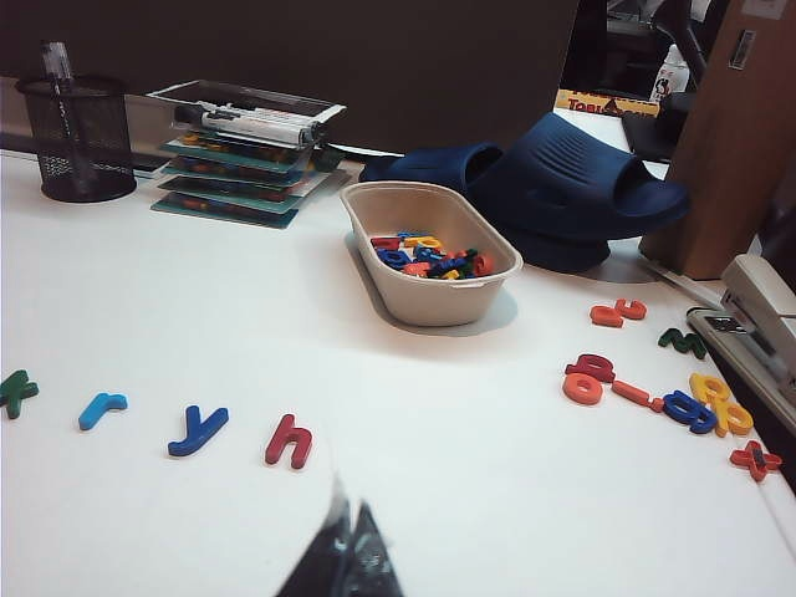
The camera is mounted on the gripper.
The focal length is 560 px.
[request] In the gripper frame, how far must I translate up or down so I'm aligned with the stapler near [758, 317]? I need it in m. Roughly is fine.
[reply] down: 0.14 m
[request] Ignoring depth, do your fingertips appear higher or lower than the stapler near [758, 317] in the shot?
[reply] lower
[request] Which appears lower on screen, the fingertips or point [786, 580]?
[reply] point [786, 580]
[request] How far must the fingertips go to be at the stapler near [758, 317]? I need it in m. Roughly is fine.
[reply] approx 0.40 m
